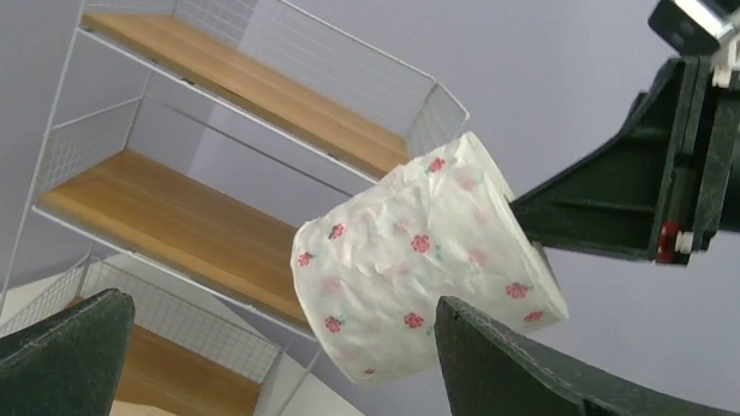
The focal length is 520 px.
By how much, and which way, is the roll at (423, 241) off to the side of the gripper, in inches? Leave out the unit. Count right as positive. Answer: 2.5
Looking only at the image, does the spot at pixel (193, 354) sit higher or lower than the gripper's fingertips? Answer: lower
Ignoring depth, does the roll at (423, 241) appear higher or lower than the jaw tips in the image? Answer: higher
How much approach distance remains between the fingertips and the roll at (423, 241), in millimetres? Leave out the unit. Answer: 78
